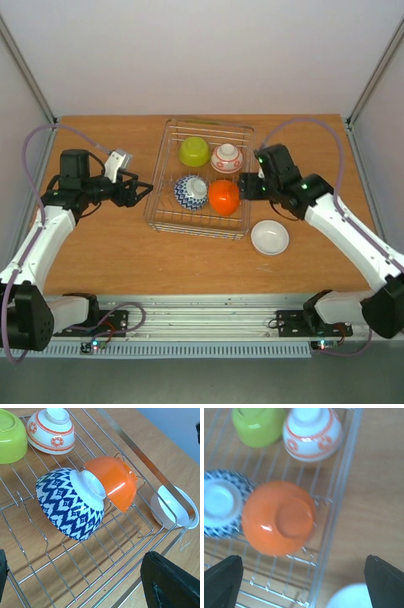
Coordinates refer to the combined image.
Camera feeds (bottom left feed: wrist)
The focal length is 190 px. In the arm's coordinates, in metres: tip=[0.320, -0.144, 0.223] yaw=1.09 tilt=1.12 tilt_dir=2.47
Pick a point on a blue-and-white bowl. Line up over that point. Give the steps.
Blue-and-white bowl: pixel (69, 503)
Spot straight below the gripper: (19, 605)
Gap right in the picture ≈ 0.029 m
Gap up in the picture ≈ 0.100 m
Picture right, in the arm's axes = (cos(yaw), sin(yaw)) = (cos(1.09), sin(1.09)) = (0.462, 0.887)
Picture up, in the arm's axes = (-sin(yaw), cos(yaw)) = (-0.887, 0.462)
Move = gap right * picture right + gap up * picture up = 0.029 * (0.462, 0.887) + 0.100 * (-0.887, 0.462) = (-0.075, 0.072) m
Target = tip + move = (0.320, -0.144) + (-0.075, 0.072) = (0.245, -0.072) m
Length of the move = sqrt((-0.075)^2 + 0.072^2) = 0.104 m
Lined up before the move (within 0.02 m)? 0.104 >= 0.02, so no
